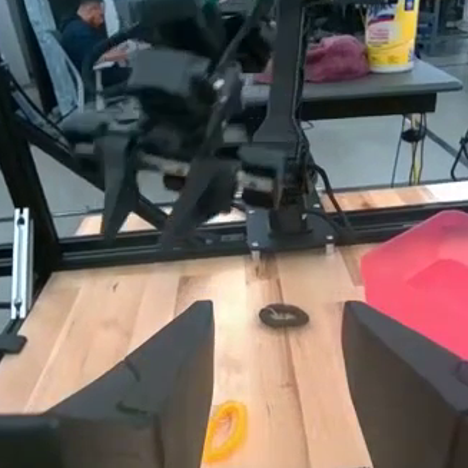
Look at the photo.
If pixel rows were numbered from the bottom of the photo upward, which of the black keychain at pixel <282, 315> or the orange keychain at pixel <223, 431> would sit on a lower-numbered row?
the orange keychain

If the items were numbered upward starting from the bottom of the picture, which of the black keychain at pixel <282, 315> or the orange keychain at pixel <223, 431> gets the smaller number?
the orange keychain

